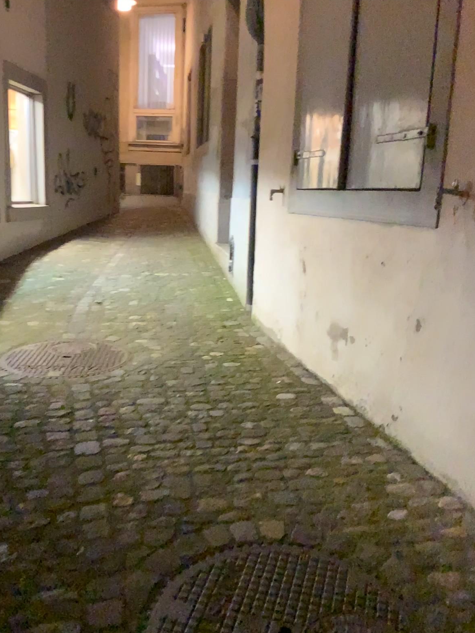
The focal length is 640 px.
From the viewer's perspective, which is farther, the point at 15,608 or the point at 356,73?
the point at 356,73

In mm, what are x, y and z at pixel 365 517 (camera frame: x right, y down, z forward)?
(423, 665, 2135)

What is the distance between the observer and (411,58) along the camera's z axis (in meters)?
2.47

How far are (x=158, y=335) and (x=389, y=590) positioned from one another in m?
2.48

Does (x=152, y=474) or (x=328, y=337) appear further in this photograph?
(x=328, y=337)

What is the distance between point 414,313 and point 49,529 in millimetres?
1528

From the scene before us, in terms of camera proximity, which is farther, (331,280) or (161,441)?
(331,280)

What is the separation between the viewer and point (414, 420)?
100 inches

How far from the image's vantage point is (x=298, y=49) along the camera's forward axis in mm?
3533

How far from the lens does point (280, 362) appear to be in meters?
3.63

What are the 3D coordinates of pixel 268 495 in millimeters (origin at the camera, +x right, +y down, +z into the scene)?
(107, 625, 2240)

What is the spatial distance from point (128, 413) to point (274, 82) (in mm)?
2270

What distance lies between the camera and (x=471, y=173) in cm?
216

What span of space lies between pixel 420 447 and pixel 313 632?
106cm

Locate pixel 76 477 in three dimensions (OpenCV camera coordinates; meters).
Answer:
(-0.58, 0.58, 2.32)

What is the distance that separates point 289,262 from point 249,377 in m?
0.81

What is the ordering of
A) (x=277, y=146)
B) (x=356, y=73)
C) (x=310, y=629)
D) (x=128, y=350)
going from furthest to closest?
1. (x=277, y=146)
2. (x=128, y=350)
3. (x=356, y=73)
4. (x=310, y=629)

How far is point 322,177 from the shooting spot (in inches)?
128

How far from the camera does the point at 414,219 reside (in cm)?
246

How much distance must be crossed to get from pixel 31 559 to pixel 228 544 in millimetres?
587

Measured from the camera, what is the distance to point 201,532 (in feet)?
6.63

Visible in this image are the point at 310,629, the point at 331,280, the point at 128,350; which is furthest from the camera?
the point at 128,350

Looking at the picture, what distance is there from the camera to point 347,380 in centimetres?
309
